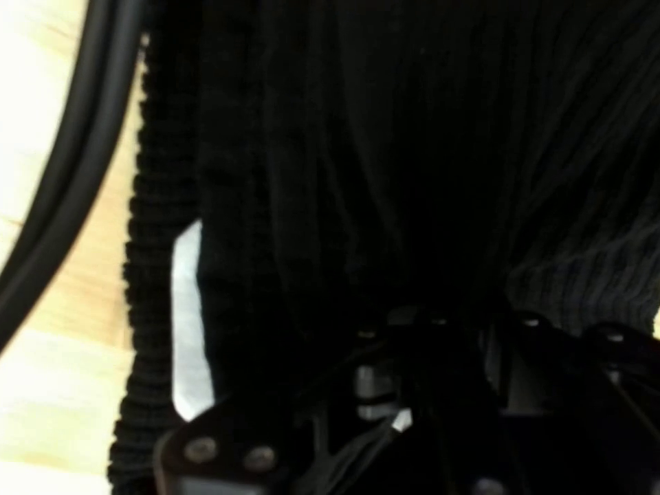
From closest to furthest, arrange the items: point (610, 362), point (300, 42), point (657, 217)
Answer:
point (610, 362) < point (300, 42) < point (657, 217)

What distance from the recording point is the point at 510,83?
0.147 m

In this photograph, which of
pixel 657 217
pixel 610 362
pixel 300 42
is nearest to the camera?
pixel 610 362

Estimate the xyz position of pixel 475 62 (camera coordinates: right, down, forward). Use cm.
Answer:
(4.3, -5.4, 14.6)

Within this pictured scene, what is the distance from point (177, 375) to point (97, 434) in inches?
1.68

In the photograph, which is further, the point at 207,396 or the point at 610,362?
the point at 207,396

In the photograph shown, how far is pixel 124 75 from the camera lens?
0.445ft

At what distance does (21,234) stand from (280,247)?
70 mm

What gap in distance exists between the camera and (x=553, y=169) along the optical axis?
155mm

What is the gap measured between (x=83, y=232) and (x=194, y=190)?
0.034 meters

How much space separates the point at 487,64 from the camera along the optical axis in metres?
0.146

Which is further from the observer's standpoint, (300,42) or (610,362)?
(300,42)

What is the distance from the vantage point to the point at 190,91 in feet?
0.465

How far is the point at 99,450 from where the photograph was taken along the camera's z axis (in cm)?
18.1

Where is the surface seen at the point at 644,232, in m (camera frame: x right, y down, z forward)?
(0.105, -0.005, 0.161)

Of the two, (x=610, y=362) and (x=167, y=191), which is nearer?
(x=610, y=362)

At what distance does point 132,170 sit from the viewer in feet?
0.475

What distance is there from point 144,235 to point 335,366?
0.243 ft

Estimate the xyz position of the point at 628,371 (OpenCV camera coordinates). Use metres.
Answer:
(0.065, 0.027, 0.106)

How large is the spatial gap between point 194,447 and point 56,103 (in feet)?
0.317

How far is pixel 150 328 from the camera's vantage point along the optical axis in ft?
0.528

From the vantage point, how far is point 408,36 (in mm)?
142

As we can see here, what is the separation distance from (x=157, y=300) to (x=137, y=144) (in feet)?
0.153
